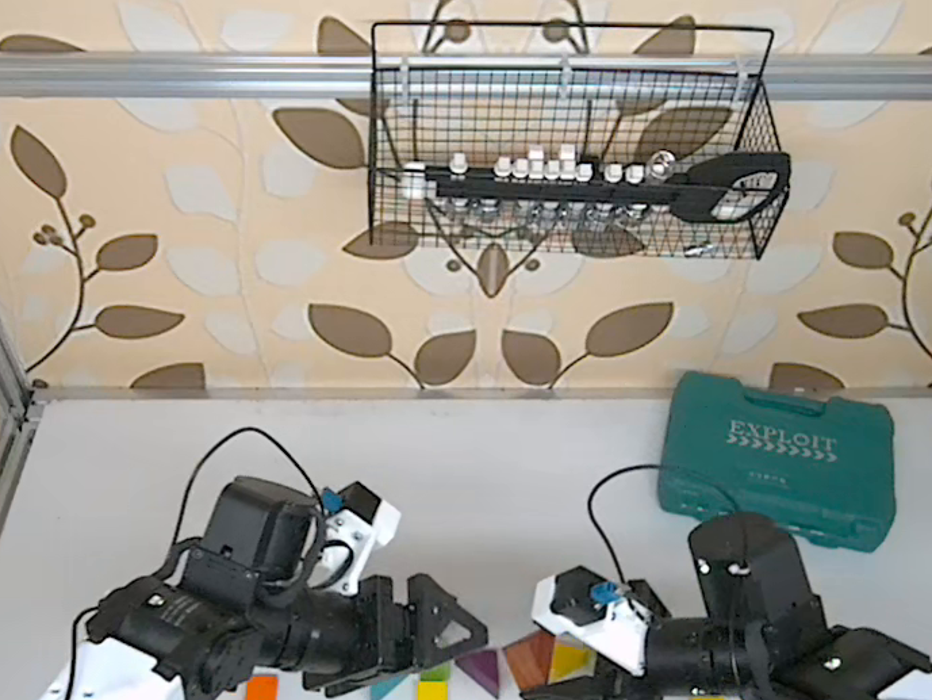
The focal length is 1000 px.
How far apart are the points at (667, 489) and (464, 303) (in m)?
0.32
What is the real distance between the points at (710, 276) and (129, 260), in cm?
65.7
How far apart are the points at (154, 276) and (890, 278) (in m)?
0.84
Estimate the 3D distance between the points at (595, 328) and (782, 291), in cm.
21.4
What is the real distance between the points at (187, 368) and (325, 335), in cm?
18.4
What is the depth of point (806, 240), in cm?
108.7
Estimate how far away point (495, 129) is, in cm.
96.6
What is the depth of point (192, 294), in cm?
114.8
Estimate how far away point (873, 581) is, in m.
1.07
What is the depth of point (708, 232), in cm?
89.8
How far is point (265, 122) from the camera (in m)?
0.99
